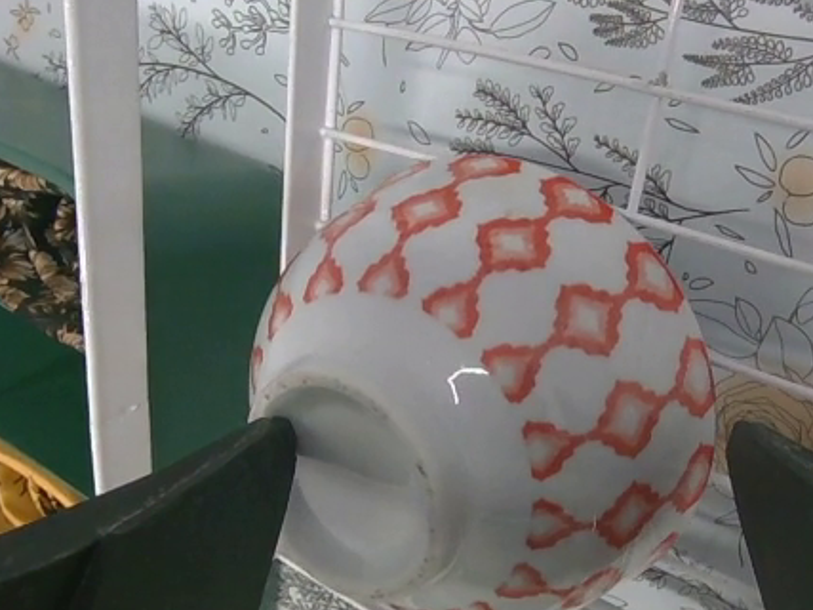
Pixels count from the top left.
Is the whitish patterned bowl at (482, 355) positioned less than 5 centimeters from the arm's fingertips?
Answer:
Yes
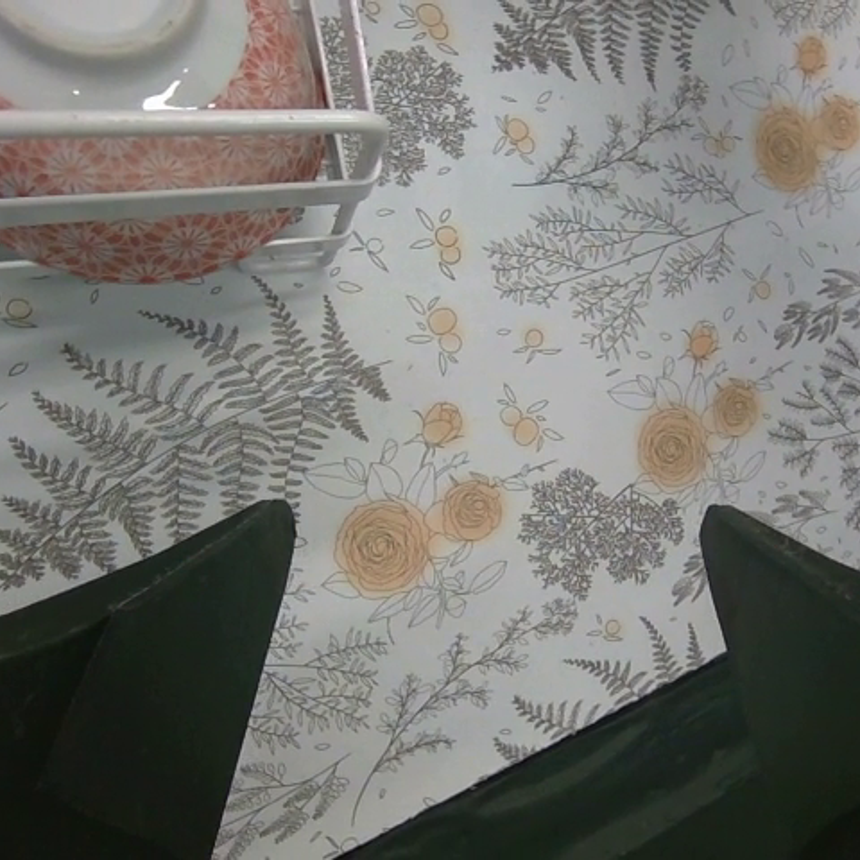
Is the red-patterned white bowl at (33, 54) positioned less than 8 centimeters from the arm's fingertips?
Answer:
No
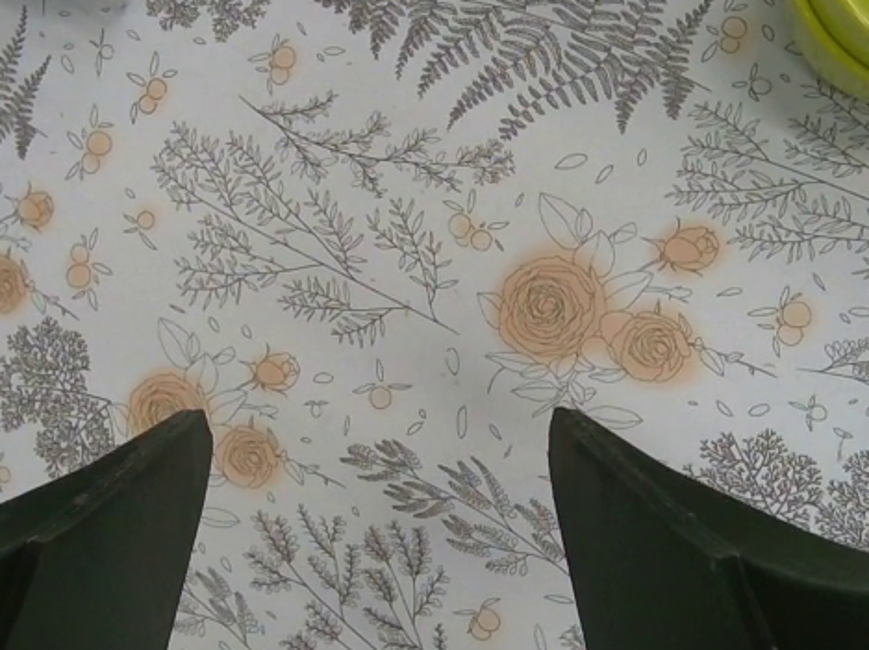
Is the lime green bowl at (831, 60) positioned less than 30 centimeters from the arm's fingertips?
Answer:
Yes
